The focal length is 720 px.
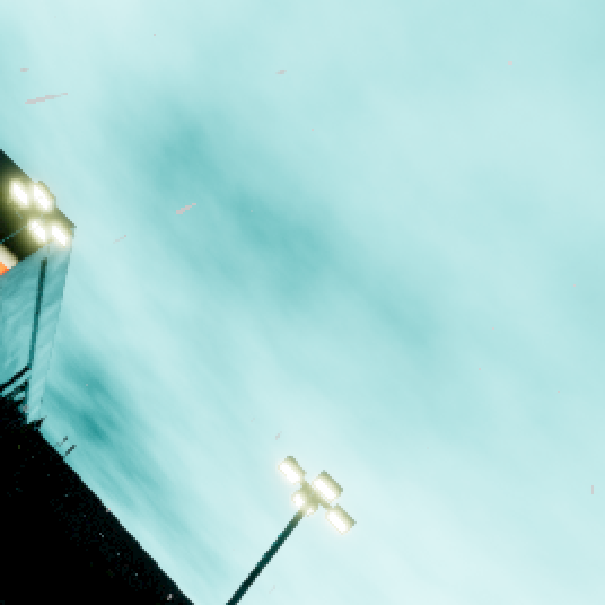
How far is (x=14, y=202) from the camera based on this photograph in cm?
2318

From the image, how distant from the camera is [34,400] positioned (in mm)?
37036

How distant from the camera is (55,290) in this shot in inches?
1058

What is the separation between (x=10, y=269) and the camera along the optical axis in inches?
884

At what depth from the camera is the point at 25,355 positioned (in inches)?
1229

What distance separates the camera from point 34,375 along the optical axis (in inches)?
1324

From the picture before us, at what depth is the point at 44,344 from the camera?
3099cm
